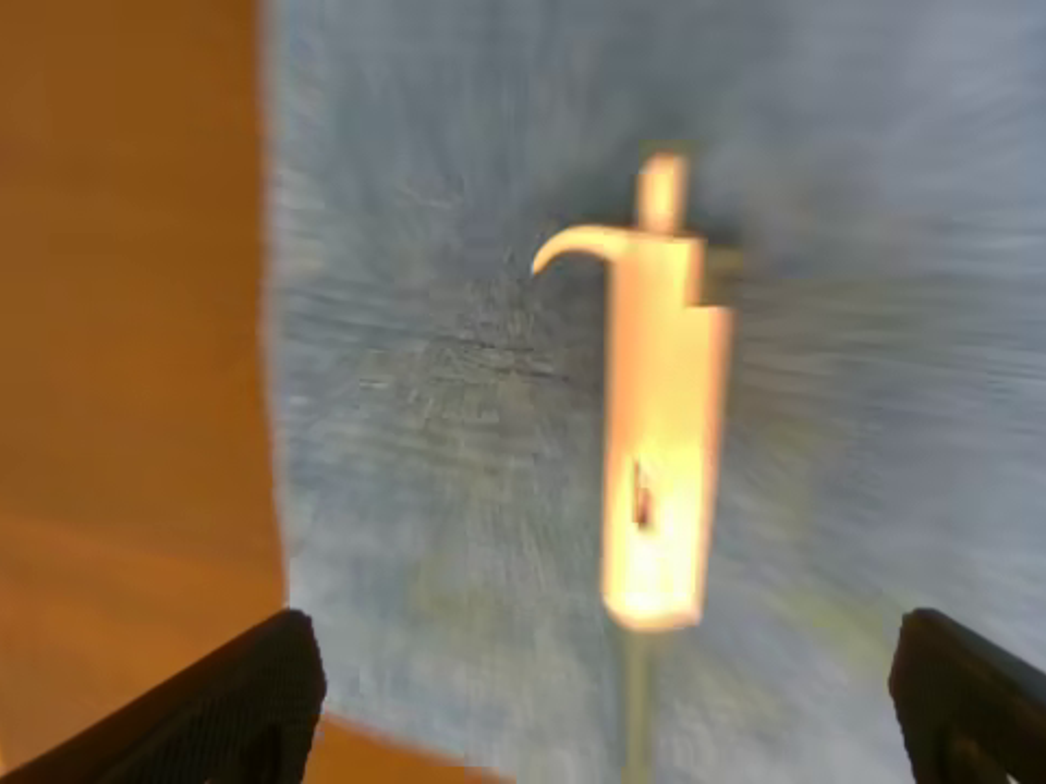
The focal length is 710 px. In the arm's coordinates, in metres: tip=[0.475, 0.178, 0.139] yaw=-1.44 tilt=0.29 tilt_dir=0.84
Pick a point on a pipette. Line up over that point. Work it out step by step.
Pipette: at (659, 438)
Going straight down, the gripper lands at: (697, 413)
Offset right in the picture ≈ -0.010 m
Offset up in the picture ≈ -0.008 m
Picture right, in the arm's axes = (cos(yaw), sin(yaw)) = (cos(-1.44), sin(-1.44)) = (0.130, -0.991)
Picture up, in the arm's axes = (-sin(yaw), cos(yaw)) = (0.991, 0.130)
Move = offset right × picture right + offset up × picture up = -0.010 × (0.130, -0.991) + (-0.008) × (0.991, 0.130) = (-0.009, 0.009) m
New position = tip + move = (0.475, 0.178) + (-0.009, 0.009) = (0.466, 0.187) m
Length of the move = √((-0.009)² + 0.009²) = 0.013 m
Lined up before the move (within 0.02 m)? 0.013 < 0.02, so yes
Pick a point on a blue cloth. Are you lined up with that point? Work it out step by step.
Blue cloth: at (953, 327)
Going straight down, the gripper lands at: (697, 413)
Offset right in the picture ≈ 0.071 m
Offset up in the picture ≈ 0.026 m
Picture right, in the arm's axes = (cos(yaw), sin(yaw)) = (cos(-1.44), sin(-1.44)) = (0.130, -0.991)
Picture up, in the arm's axes = (-sin(yaw), cos(yaw)) = (0.991, 0.130)
Move = offset right × picture right + offset up × picture up = 0.071 × (0.130, -0.991) + 0.026 × (0.991, 0.130) = (0.035, -0.067) m
New position = tip + move = (0.475, 0.178) + (0.035, -0.067) = (0.510, 0.111) m
Length of the move = √(0.035² + (-0.067)²) = 0.076 m
Lined up (within 0.02 m)? 0.076 ≥ 0.02, so no
